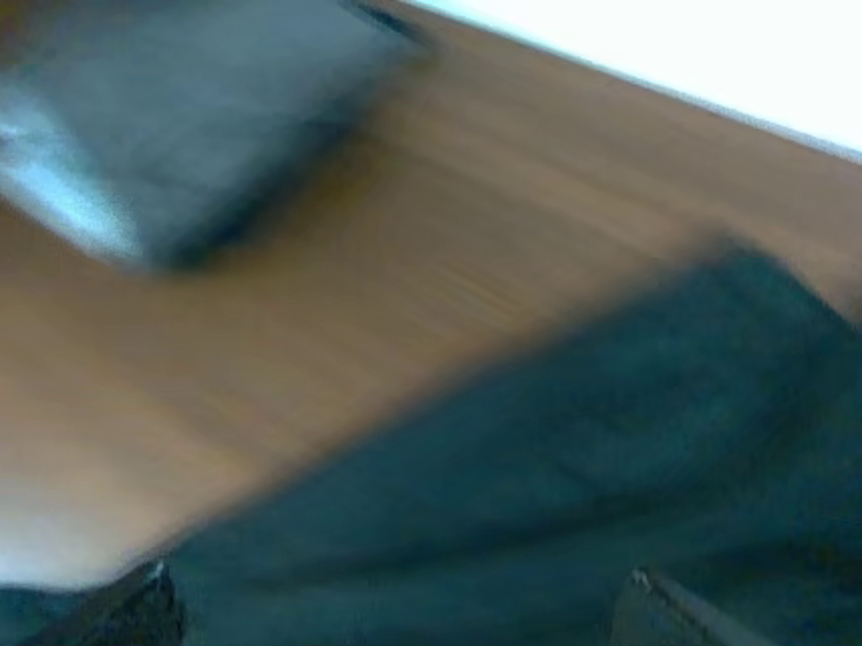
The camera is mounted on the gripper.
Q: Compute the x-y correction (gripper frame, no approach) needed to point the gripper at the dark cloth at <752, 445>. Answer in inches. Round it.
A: It's 8 inches to the right and 5 inches down in the gripper's frame.
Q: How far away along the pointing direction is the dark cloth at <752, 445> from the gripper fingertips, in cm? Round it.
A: 25 centimeters along the approach axis.
